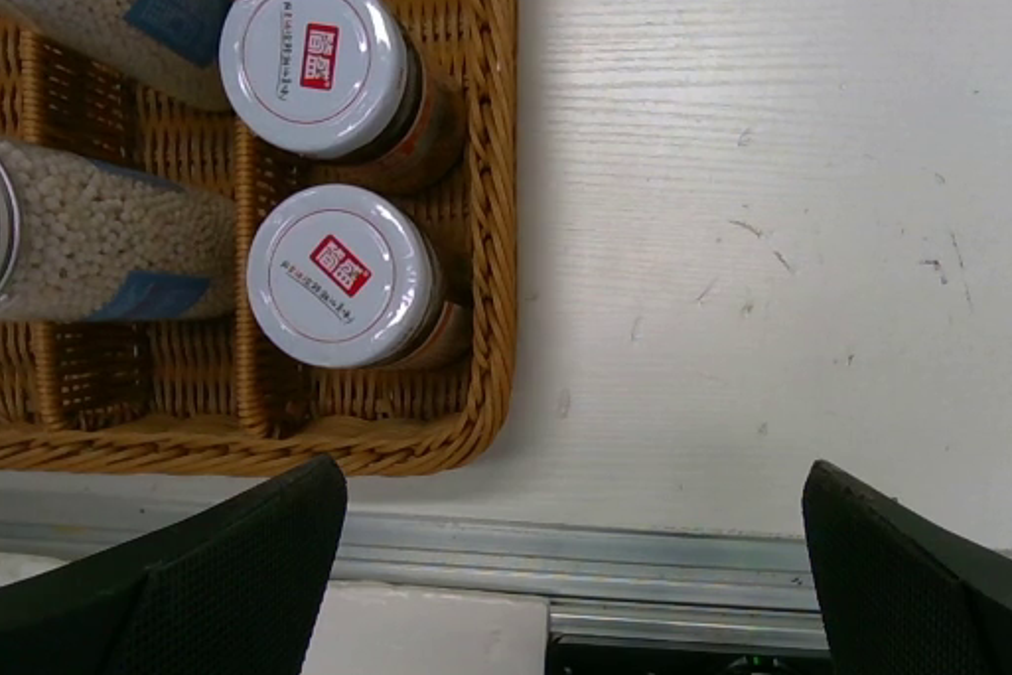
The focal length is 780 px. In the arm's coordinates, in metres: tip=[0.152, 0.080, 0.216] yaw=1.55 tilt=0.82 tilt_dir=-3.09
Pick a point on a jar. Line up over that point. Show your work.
Jar: at (79, 241)
Spot straight below the gripper: (626, 394)
Gap right in the picture ≈ -0.168 m
Gap up in the picture ≈ 0.057 m
Picture right, in the arm's axes = (cos(yaw), sin(yaw)) = (cos(1.55), sin(1.55)) = (0.021, 1.000)
Picture up, in the arm's axes = (-sin(yaw), cos(yaw)) = (-1.000, 0.021)
Move = gap right × picture right + gap up × picture up = -0.168 × (0.021, 1.000) + 0.057 × (-1.000, 0.021) = (-0.061, -0.167) m
Target = tip + move = (0.152, 0.080) + (-0.061, -0.167) = (0.091, -0.087) m
Length of the move = √((-0.061)² + (-0.167)²) = 0.178 m
Already lined up (within 0.02 m)? 0.178 ≥ 0.02, so no
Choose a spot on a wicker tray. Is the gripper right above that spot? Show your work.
Wicker tray: at (172, 395)
Spot straight below the gripper: (626, 394)
Gap right in the picture ≈ -0.217 m
Gap up in the picture ≈ -0.003 m
Picture right, in the arm's axes = (cos(yaw), sin(yaw)) = (cos(1.55), sin(1.55)) = (0.021, 1.000)
Picture up, in the arm's axes = (-sin(yaw), cos(yaw)) = (-1.000, 0.021)
Move = gap right × picture right + gap up × picture up = -0.217 × (0.021, 1.000) + (-0.003) × (-1.000, 0.021) = (-0.002, -0.217) m
Target = tip + move = (0.152, 0.080) + (-0.002, -0.217) = (0.150, -0.137) m
Length of the move = √((-0.002)² + (-0.217)²) = 0.217 m
Lined up (within 0.02 m)? 0.217 ≥ 0.02, so no
